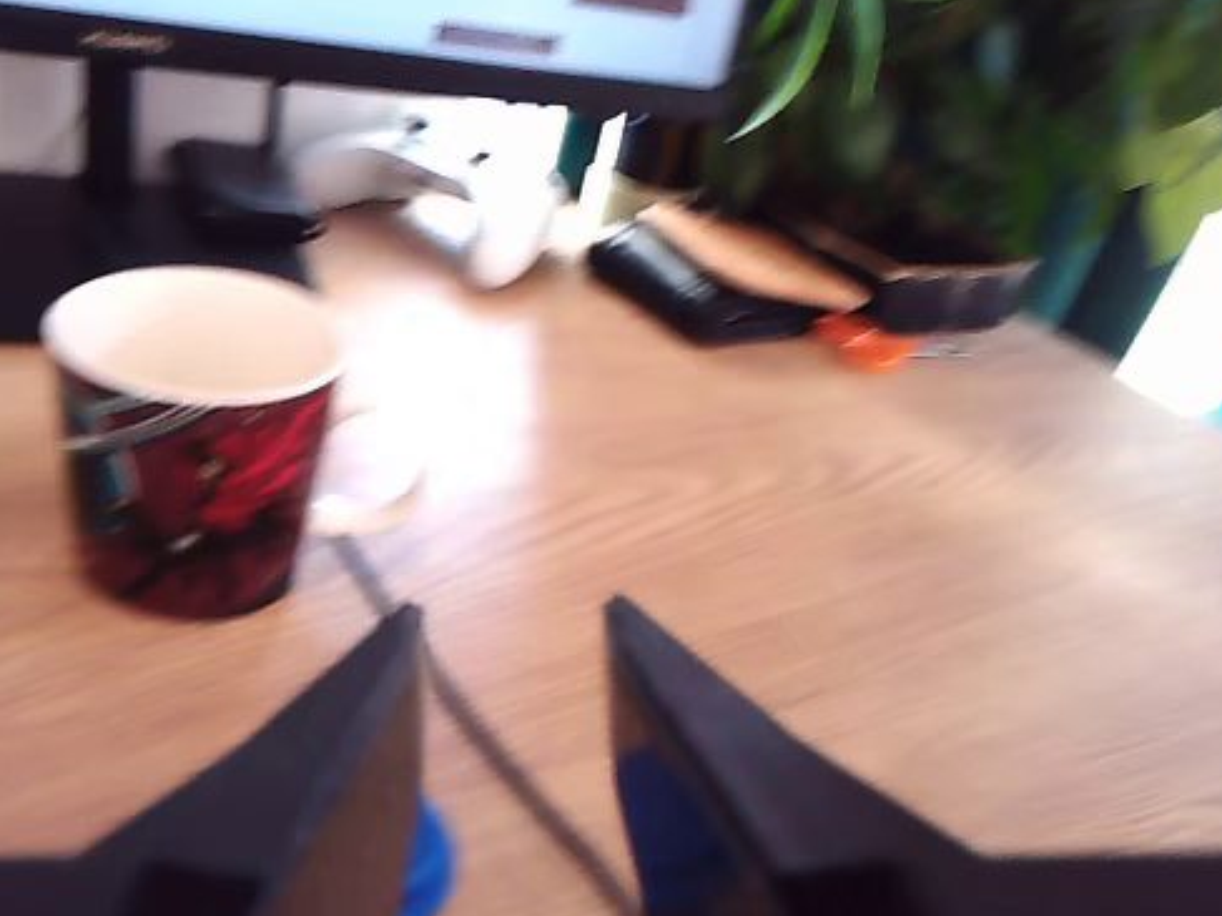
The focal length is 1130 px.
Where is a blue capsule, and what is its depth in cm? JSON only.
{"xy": [430, 877], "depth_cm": 21.6}
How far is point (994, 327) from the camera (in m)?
0.622
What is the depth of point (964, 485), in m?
0.485
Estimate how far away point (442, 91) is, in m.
0.492
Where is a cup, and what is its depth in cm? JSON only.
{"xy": [199, 432], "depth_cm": 28.5}
